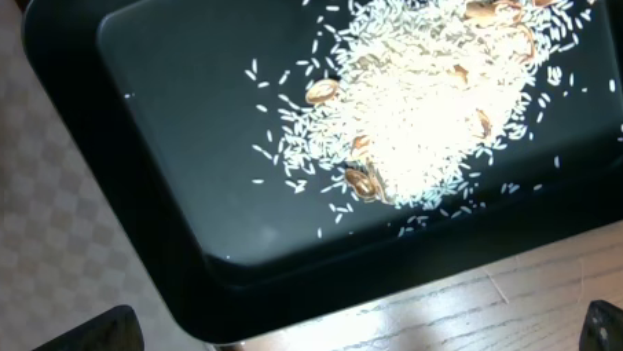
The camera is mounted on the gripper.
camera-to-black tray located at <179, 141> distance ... 9.9 inches
